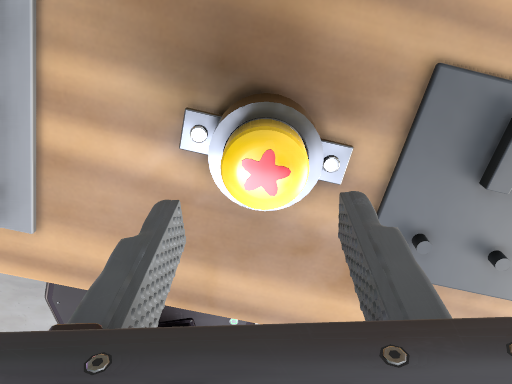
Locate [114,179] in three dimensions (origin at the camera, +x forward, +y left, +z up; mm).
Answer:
(240, 85, 7)

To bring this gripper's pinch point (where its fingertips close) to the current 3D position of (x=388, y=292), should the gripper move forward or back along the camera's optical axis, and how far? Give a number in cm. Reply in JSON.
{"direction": "back", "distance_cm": 6.2}

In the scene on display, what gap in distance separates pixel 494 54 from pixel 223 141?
14.6 cm

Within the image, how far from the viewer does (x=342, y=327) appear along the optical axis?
7.3cm

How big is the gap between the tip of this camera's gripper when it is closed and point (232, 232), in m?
0.09

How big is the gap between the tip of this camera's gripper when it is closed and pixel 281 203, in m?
0.04

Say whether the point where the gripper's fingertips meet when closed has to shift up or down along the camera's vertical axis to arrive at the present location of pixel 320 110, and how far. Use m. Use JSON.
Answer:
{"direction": "up", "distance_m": 0.055}

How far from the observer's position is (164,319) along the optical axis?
3.215 feet

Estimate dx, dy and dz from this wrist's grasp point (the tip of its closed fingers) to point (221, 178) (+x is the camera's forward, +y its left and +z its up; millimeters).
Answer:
(50, 20, 18)

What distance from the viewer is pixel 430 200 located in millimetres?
235

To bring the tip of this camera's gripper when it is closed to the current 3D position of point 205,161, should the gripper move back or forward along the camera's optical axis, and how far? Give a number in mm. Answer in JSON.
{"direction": "forward", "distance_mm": 71}

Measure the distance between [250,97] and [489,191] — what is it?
14.8 centimetres

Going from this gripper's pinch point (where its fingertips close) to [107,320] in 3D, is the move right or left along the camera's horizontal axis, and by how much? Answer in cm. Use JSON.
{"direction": "left", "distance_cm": 3.8}

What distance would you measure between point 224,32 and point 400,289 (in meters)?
0.16

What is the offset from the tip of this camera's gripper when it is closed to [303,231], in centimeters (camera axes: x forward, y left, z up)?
(8.8, -2.8, -1.4)

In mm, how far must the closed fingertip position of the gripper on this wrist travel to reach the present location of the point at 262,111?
61

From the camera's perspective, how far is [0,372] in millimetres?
69

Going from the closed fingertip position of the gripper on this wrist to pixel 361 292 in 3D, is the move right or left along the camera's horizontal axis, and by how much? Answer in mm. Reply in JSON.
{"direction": "right", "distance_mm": 30}

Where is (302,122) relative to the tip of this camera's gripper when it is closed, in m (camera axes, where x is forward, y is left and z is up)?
(0.036, -0.021, 0.045)

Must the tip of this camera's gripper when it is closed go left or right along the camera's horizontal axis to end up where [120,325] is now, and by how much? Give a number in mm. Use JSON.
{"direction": "left", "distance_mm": 34}
